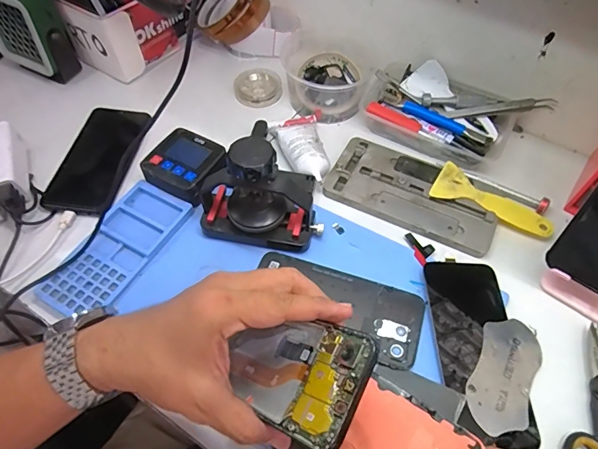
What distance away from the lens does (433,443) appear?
11.30 inches

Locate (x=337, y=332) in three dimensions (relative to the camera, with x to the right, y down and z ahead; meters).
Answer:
(0.026, 0.072, 0.284)

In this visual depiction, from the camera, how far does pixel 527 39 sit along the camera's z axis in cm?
45.3

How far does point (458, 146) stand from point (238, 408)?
1.172 ft

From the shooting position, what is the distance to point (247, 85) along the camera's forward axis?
559 millimetres

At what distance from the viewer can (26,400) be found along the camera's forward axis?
0.281m

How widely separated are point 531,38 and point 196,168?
0.380 metres

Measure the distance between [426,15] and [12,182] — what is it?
1.594ft

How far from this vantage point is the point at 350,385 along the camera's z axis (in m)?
0.254

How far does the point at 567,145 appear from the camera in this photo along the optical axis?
50.8cm

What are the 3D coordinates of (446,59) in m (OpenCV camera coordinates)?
(0.180, -0.202, 0.519)

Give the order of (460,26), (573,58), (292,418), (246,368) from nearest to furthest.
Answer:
(292,418) < (246,368) < (573,58) < (460,26)

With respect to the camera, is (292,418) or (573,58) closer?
(292,418)

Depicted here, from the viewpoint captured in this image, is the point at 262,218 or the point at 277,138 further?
the point at 277,138

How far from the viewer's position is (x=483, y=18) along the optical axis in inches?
18.31

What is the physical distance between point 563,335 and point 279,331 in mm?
254

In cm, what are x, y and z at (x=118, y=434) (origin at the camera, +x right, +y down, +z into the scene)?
(-21.9, 25.5, 51.8)

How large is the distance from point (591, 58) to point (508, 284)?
0.247 meters

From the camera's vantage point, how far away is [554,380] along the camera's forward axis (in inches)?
14.03

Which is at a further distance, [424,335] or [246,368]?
[424,335]

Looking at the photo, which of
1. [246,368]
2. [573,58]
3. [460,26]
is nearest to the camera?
[246,368]

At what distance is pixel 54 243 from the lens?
1.412 ft

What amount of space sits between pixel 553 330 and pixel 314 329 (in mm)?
230
